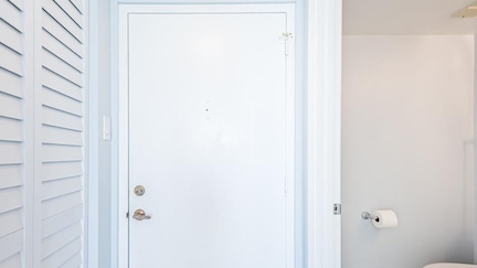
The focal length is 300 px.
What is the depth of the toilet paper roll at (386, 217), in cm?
218.6
